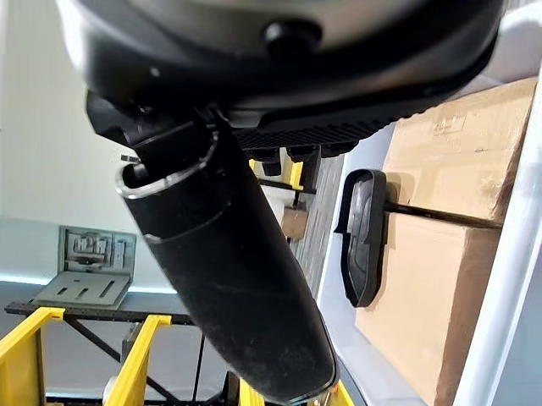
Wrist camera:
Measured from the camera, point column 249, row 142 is 7.8 centimetres away.
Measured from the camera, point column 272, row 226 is 7.2 centimetres away.
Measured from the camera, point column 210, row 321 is 7.1 centimetres away.
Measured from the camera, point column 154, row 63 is 4.7 centimetres away.
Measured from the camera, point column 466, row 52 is 5.1 centimetres away.
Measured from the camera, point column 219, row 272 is 6.5 centimetres away.
